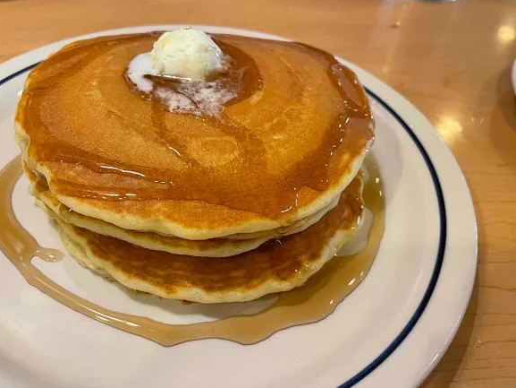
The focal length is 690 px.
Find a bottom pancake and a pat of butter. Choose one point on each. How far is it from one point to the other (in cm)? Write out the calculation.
Bottom pancake: pixel (221, 271), depth ≈ 26.7 cm
Pat of butter: pixel (186, 55), depth ≈ 29.3 cm
Gap across the image ≈ 8.9 cm
Depth gap = 29.3 - 26.7 = 2.6 cm
Total distance = √(gap across the image² + depth gap²) = √(8.9² + 2.6²) = 9.3 cm
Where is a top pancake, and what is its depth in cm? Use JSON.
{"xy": [195, 151], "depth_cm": 26.3}
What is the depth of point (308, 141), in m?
0.272
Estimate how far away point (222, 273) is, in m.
0.266
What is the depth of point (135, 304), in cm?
26.5
